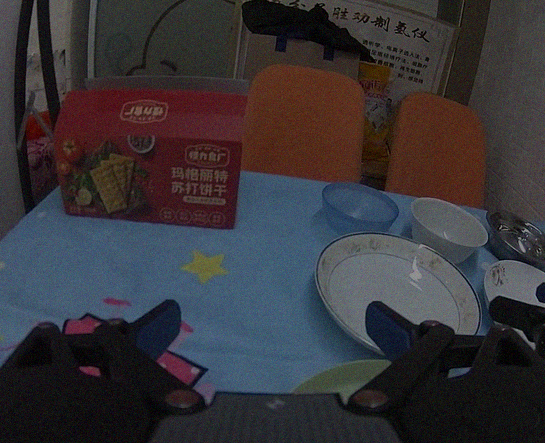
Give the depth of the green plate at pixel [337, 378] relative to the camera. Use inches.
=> About 7.5 inches
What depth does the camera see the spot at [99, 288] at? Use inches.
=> About 10.4 inches
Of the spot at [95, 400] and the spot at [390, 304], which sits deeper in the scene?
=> The spot at [390, 304]
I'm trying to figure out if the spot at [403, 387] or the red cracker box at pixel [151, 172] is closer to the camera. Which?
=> The spot at [403, 387]
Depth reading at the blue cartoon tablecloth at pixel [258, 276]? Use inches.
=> About 12.2 inches
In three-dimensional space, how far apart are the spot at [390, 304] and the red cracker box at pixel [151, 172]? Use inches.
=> About 11.1 inches
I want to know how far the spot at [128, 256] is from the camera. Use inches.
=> About 12.1 inches
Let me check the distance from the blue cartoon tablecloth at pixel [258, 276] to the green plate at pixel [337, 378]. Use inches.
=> About 5.6 inches
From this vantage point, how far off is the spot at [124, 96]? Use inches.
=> About 12.3 inches
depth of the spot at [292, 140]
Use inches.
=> About 34.6 inches
